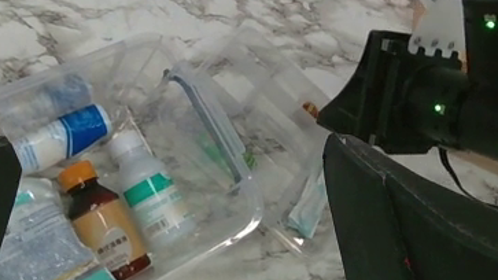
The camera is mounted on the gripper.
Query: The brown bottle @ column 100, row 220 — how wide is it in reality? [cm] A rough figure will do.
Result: 4 cm, roughly.
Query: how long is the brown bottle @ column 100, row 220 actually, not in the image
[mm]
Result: close to 97 mm
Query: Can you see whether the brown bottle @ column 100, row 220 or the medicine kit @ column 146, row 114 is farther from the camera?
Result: It's the medicine kit.
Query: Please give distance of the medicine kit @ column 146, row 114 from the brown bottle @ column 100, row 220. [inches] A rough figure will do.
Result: 5 in or so.
